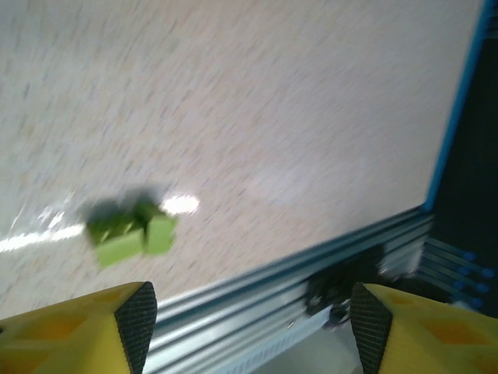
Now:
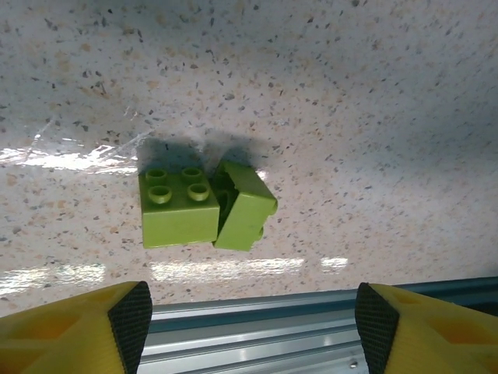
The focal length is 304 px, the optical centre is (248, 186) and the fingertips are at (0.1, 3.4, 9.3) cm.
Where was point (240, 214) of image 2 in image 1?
[156, 232]
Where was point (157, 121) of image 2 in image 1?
[88, 191]
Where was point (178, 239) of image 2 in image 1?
[120, 260]
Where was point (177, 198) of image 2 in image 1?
[115, 232]
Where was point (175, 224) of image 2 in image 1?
[117, 248]
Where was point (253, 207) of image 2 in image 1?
[163, 226]
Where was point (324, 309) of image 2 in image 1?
[257, 285]
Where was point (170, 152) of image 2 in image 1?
[102, 207]
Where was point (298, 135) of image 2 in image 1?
[180, 175]
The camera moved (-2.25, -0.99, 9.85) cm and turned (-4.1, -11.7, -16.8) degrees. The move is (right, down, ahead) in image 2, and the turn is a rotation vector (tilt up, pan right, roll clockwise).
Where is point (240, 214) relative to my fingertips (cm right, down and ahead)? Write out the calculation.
Same point in image 1: (156, 232)
Lens distortion: small
With the camera's turn undone = (156, 232) rotated by (4.1, 11.7, 16.8) degrees = (214, 190)
Disparity in x = 214 - 240 = -26 px
Pixels from centre = 214 - 248 = -34 px
Depth = (focal length * move right - pixels from centre * move ahead) / disparity = (304 * (-2.25) - (-34) * 9.85) / (-26) = (-684 - (-334.9)) / (-26) = -349.1 / (-26) = 13.4 cm
Right of the camera = (x - centre x) * depth / focal length = (240 - 248) * 13.4 / 304 = -0.4 cm
Down from the camera = (y - centre y) * depth / focal length = (214 - 186) * 13.4 / 304 = 1.2 cm
Offset = (right, down, depth) - fingertips = (-0.4, 1.2, 13.4) - (0.1, 3.4, 9.3) = (-0.5, -2.2, 4.1) cm
Between the fingers? no
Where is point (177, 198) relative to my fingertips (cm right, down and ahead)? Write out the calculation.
Same point in image 1: (115, 232)
Lens distortion: small
With the camera's turn undone = (115, 232) rotated by (4.1, 11.7, 16.8) degrees = (180, 179)
Disparity in y = 179 - 198 = -19 px
Pixels from centre = 179 - 186 = -7 px
Depth = (focal length * move down - pixels from centre * move ahead) / disparity = (304 * (-0.99) - (-7) * 9.85) / (-19) = (-300.96 - (-68.95)) / (-19) = -232.01 / (-19) = 12.2 cm
Right of the camera = (x - centre x) * depth / focal length = (177 - 248) * 12.2 / 304 = -2.8 cm
Down from the camera = (y - centre y) * depth / focal length = (198 - 186) * 12.2 / 304 = 0.5 cm
Offset = (right, down, depth) - fingertips = (-2.8, 0.5, 12.2) - (0.1, 3.4, 9.3) = (-2.9, -2.9, 2.9) cm
Between the fingers? no
